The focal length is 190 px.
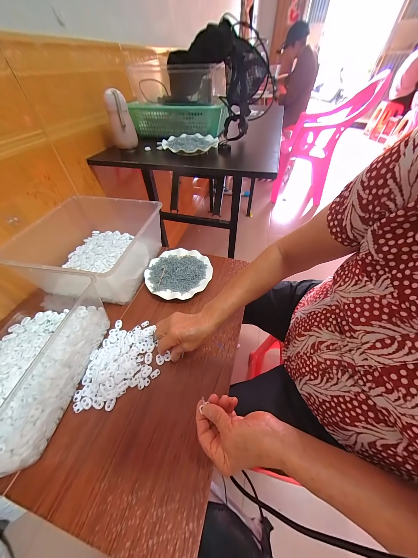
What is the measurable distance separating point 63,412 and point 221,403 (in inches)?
11.32

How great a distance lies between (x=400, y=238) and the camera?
19.0 centimetres

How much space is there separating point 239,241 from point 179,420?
173.4 centimetres

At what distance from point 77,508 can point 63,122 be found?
2.790ft

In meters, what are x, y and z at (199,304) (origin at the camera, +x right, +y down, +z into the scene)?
(-0.025, 0.066, 0.487)

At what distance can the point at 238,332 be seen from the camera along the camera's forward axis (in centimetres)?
43.6

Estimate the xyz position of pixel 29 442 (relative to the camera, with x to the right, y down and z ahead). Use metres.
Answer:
(-0.266, 0.242, 0.282)

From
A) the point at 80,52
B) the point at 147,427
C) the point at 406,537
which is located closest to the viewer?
the point at 406,537

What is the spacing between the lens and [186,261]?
1.854ft

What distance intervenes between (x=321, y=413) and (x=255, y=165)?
5.101ft

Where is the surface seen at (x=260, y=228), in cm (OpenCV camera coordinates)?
(51.0, -49.9, 189.0)

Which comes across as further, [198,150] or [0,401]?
[198,150]

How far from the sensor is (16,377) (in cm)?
35.1

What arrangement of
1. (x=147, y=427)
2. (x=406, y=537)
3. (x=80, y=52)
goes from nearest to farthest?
(x=406, y=537) < (x=147, y=427) < (x=80, y=52)

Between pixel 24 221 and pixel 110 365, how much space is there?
439 mm

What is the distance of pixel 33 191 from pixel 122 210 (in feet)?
0.706

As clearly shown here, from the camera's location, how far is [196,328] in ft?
1.148

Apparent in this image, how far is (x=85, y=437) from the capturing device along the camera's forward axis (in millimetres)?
322

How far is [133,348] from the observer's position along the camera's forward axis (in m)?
0.407

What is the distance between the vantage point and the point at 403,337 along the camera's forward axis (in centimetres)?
18.7

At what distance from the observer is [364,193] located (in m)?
0.214

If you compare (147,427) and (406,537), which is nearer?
(406,537)
